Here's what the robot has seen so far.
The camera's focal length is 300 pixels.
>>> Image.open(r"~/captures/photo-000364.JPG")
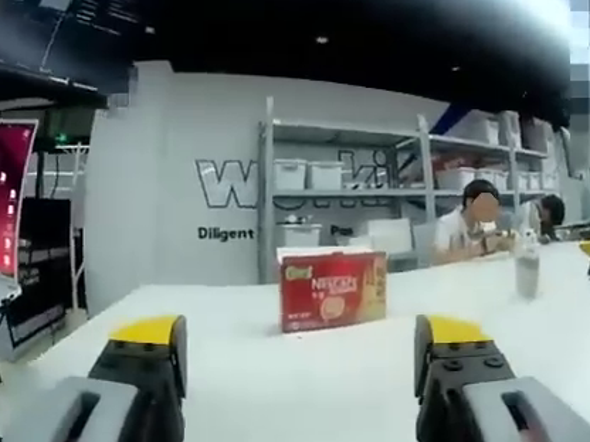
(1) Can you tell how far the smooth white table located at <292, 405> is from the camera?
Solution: about 0.33 m
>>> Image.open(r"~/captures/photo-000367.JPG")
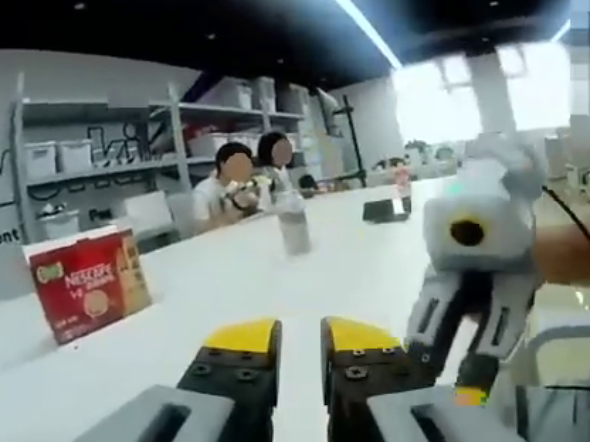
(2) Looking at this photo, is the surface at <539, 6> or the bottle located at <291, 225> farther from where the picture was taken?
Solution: the surface at <539, 6>
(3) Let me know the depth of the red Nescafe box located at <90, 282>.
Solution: about 0.46 m
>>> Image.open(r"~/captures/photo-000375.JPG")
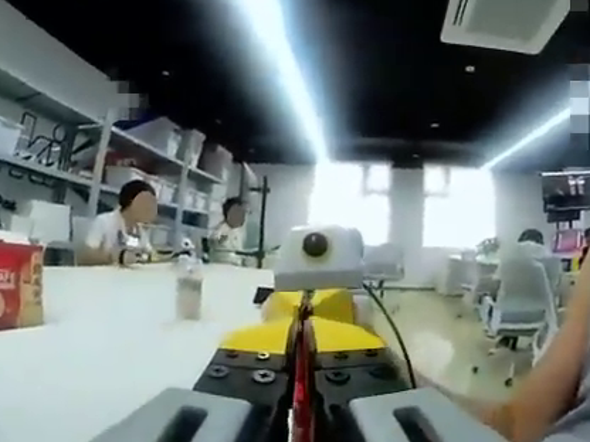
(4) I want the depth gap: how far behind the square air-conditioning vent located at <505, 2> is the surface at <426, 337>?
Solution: about 1.43 m
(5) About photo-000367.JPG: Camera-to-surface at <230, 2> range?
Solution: about 2.29 m
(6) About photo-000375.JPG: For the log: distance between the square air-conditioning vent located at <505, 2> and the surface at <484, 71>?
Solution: about 1.23 m
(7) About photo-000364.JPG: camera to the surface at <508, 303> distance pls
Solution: about 0.59 m
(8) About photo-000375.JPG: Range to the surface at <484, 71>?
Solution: about 2.30 m
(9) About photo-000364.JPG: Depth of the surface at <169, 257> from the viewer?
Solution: about 2.59 m
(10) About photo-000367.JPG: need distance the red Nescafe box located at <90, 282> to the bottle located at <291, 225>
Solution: about 0.51 m
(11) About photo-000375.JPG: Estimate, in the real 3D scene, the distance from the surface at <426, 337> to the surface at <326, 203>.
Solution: about 3.12 m
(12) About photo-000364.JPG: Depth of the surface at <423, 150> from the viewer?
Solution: about 2.53 m
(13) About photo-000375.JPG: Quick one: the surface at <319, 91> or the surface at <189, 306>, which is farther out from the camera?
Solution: the surface at <319, 91>
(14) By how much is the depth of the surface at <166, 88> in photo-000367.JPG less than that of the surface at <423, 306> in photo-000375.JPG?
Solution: 0.81 m
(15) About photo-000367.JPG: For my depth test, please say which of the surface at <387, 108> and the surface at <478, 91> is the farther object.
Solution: the surface at <387, 108>
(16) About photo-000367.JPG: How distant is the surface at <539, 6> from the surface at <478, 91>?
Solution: about 1.84 m
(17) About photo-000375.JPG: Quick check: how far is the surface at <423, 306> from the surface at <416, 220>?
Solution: about 1.63 m
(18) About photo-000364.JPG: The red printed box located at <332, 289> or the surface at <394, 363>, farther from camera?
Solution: the red printed box located at <332, 289>
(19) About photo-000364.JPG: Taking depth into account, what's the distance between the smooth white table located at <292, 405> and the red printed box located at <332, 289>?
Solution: about 0.33 m
